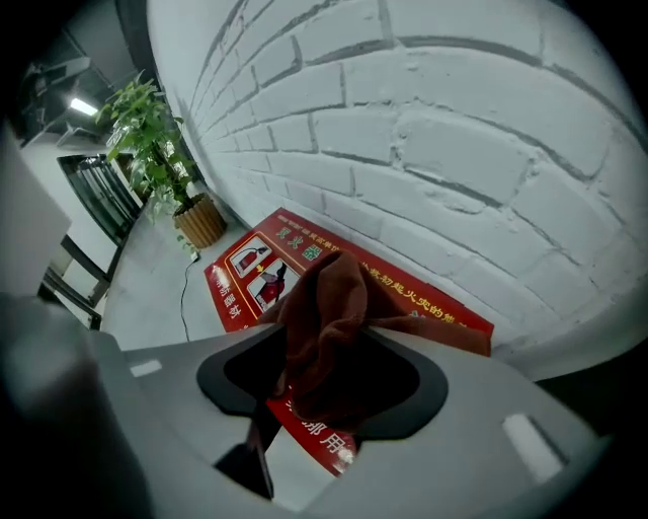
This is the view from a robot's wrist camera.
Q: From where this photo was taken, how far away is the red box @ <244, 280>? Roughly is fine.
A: Maybe 19 cm.
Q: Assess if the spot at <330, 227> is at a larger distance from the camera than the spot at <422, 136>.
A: Yes
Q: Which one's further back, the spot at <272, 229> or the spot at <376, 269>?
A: The spot at <272, 229>, it's more distant.
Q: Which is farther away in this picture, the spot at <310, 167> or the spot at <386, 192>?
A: That would be the spot at <310, 167>.
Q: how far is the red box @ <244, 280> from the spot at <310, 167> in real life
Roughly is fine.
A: The distance is about 21 cm.
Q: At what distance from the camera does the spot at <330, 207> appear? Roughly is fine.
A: I'd estimate 27 cm.
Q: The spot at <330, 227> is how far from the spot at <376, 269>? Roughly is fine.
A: That's roughly 18 cm.
